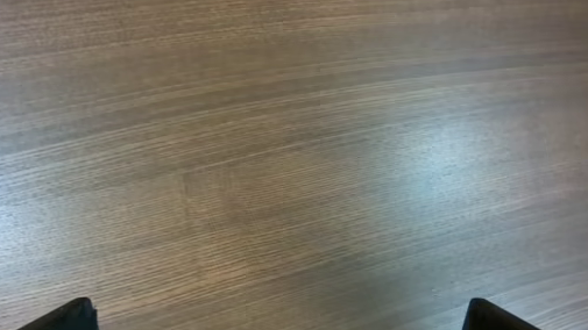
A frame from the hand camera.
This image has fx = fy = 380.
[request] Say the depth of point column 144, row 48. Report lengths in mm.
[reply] 301 mm
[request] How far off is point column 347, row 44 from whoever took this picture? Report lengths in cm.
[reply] 35.6 cm
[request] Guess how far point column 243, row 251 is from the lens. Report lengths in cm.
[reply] 31.3 cm
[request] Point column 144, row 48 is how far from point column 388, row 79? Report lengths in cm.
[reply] 21.9 cm
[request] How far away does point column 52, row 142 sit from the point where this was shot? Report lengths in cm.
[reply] 27.6 cm
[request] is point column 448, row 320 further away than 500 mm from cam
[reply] No
